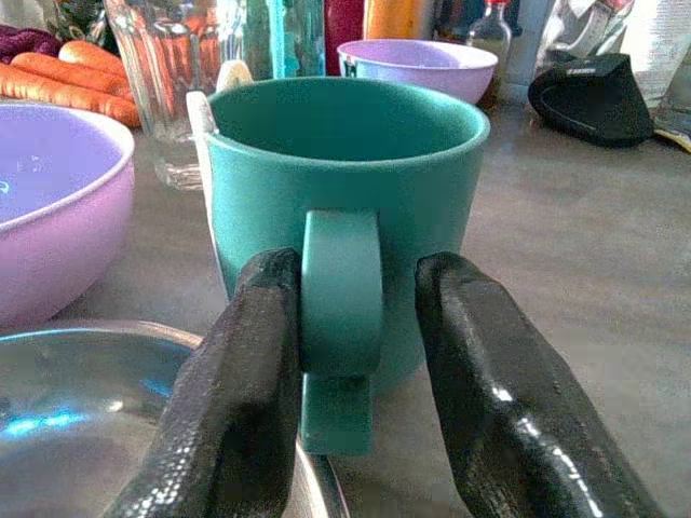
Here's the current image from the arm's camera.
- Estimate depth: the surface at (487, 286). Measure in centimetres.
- It's roughly 7.6 centimetres from the lens.
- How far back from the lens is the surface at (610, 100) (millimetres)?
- Around 378 millimetres.
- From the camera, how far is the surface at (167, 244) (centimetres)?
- Depth: 22.4 centimetres.
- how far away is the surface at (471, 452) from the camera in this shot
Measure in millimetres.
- Maybe 63 millimetres.
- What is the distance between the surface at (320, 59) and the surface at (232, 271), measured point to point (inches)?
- That's roughly 9.6 inches.
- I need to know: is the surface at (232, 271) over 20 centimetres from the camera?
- No
